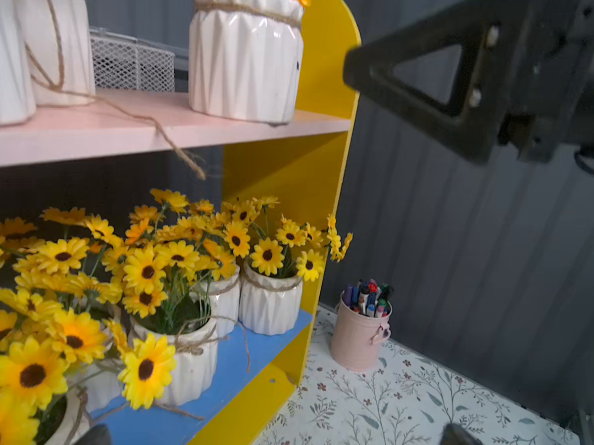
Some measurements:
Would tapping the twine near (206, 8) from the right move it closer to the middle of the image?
No

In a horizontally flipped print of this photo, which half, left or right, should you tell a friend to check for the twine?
Right

